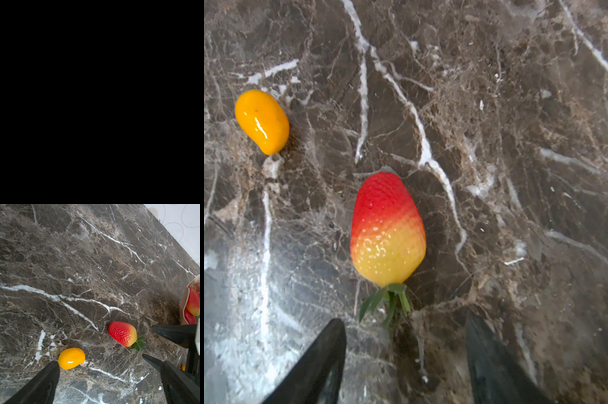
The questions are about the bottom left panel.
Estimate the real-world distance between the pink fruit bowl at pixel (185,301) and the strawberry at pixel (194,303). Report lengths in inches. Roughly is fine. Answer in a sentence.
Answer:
Measured point to point, the pink fruit bowl at pixel (185,301) and the strawberry at pixel (194,303) are 1 in apart.
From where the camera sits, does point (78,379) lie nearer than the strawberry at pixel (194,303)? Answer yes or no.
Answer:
yes
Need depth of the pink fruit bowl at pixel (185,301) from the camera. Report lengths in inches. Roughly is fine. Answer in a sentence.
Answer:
In this image, the depth of the pink fruit bowl at pixel (185,301) is roughly 11 in.
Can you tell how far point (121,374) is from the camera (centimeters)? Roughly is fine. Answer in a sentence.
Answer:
The estimated depth of point (121,374) from the camera is 22 cm.
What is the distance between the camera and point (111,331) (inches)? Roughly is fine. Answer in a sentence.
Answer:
The distance between the lens and point (111,331) is 8 in.
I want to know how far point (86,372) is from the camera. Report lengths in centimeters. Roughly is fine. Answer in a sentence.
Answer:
Seen from the camera, point (86,372) lies at a depth of 19 cm.
